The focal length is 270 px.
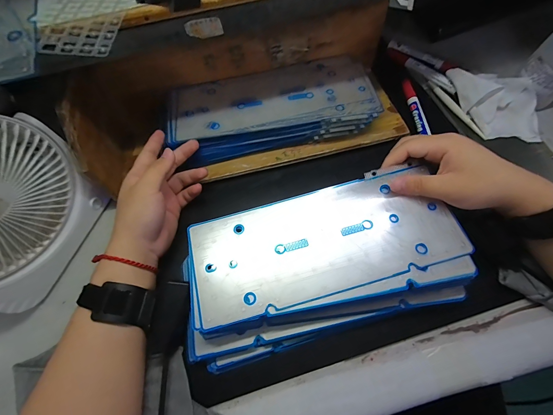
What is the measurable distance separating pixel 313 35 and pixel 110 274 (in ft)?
1.32

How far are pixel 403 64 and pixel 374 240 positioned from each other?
367 millimetres

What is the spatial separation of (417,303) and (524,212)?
135 millimetres

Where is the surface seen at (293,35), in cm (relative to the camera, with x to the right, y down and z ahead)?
(2.4, -24.4, 38.1)

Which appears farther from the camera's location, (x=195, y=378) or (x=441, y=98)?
(x=441, y=98)

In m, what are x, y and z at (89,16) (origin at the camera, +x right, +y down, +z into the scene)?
(-0.164, -0.168, 0.237)

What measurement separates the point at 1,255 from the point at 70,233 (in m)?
0.07

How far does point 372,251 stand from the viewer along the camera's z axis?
0.28 meters

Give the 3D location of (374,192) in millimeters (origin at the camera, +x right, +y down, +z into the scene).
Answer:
(111, -17, 305)

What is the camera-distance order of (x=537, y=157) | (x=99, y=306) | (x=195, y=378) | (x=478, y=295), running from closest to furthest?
(x=99, y=306)
(x=195, y=378)
(x=478, y=295)
(x=537, y=157)

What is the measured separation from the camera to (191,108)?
15.26 inches

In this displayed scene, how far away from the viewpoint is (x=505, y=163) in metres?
0.27

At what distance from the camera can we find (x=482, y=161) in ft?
0.88

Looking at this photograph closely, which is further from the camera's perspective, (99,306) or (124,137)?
(124,137)

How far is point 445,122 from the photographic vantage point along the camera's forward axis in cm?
42.5

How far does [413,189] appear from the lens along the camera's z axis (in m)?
0.29

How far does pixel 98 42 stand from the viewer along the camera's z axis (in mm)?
223

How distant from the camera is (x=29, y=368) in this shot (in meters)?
0.30

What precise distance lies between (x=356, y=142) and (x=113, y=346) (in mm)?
379

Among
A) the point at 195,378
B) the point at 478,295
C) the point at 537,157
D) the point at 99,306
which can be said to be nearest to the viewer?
the point at 99,306

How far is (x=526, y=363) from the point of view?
28.1cm

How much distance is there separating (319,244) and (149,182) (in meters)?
0.19

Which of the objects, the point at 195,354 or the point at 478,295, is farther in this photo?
the point at 478,295
